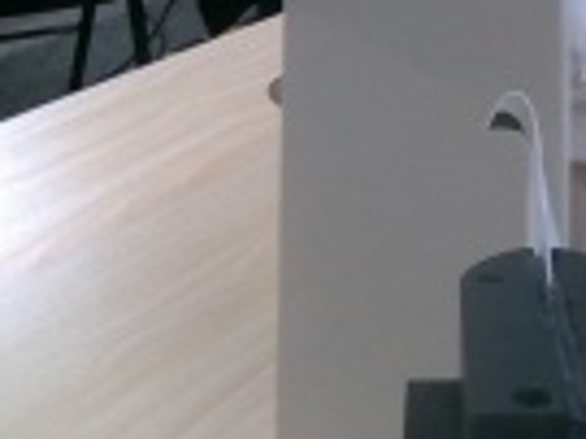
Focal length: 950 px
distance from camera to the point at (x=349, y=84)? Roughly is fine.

21 centimetres.

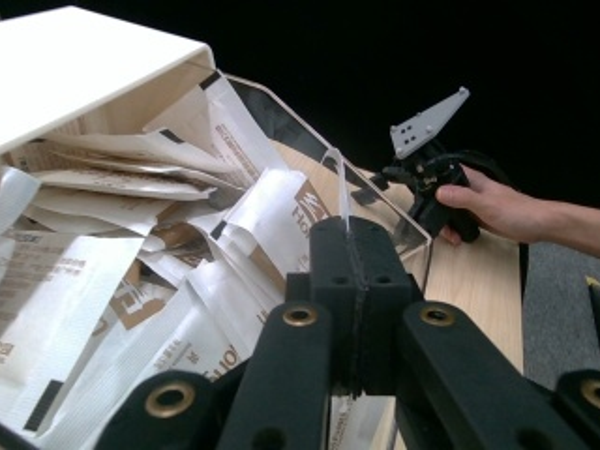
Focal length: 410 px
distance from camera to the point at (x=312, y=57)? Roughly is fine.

68 centimetres.

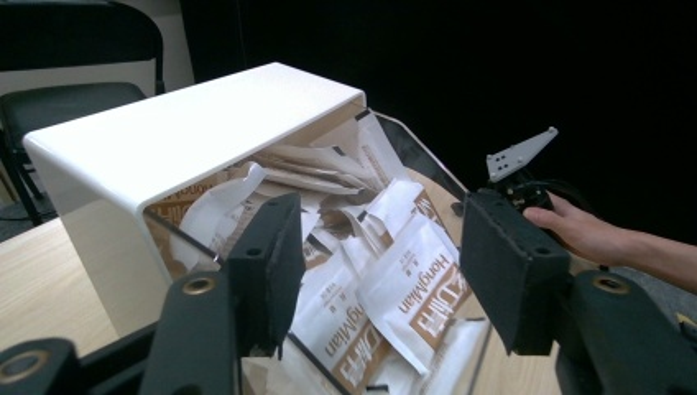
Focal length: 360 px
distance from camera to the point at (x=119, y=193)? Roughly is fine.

11 centimetres.

